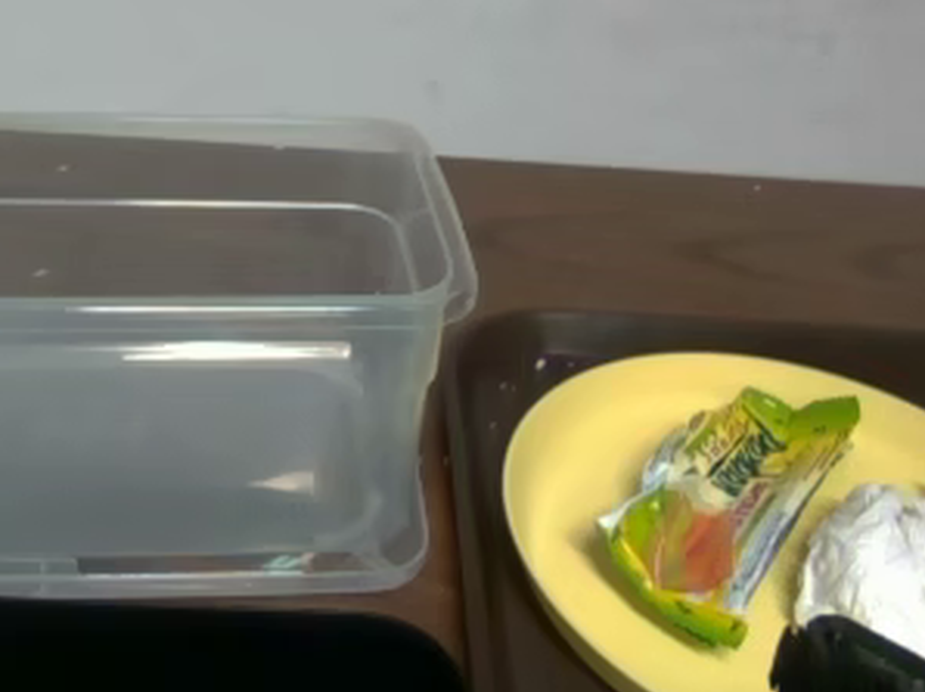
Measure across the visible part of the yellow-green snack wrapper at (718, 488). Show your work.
Actual size ≈ 5.1 cm
Edge pixels: (656, 455), (790, 527)
Apparent size = sqrt((790 - 656)^2 + (527 - 455)^2) = 152 px
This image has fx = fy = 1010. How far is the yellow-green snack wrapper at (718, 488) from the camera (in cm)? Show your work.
Distance from the camera = focal length * actual size / apparent size = 1010 * 5.1 / 152 = 33.9 cm
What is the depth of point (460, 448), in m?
0.365
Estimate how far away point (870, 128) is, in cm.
57.8
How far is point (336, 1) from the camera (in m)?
0.554
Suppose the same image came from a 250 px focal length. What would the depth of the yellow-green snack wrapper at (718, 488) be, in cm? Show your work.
Distance from the camera = focal length * actual size / apparent size = 250 * 5.1 / 152 = 8.4 cm
